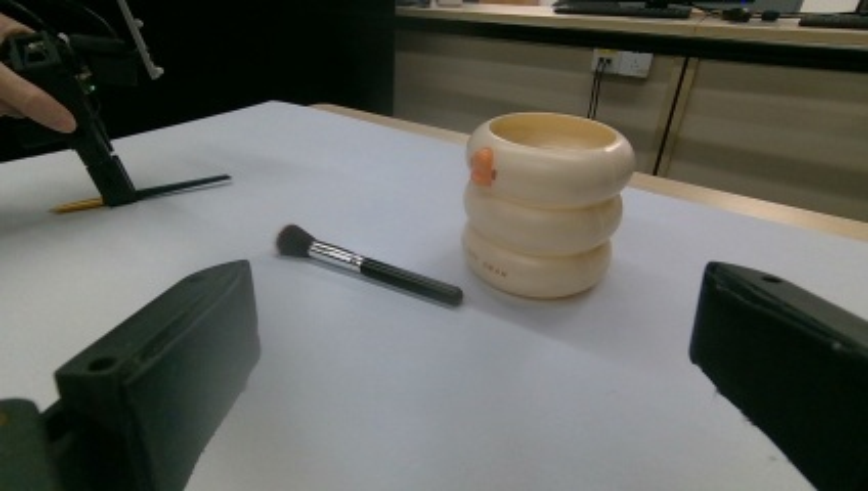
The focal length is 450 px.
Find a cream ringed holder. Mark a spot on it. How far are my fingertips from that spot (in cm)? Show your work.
Where the fingertips would meet: at (468, 278), depth ≈ 11.2 cm
Cream ringed holder: at (543, 199), depth ≈ 24.6 cm
Ahead = object depth - fingertip depth = 24.6 - 11.2 = 13.4 cm
Right of the fingertips ≈ 5.3 cm
Down from the fingertips ≈ -3.4 cm
Straight-line distance = √(ahead² + right² + down²) = √(13.4² + 5.3² + (-3.4)²) = 14.8 cm
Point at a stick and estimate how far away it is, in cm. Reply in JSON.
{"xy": [185, 185], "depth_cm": 42.0}
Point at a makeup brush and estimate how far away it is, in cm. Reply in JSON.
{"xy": [365, 269], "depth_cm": 30.1}
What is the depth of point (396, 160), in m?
0.496
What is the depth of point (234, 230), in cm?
36.1
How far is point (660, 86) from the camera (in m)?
1.339
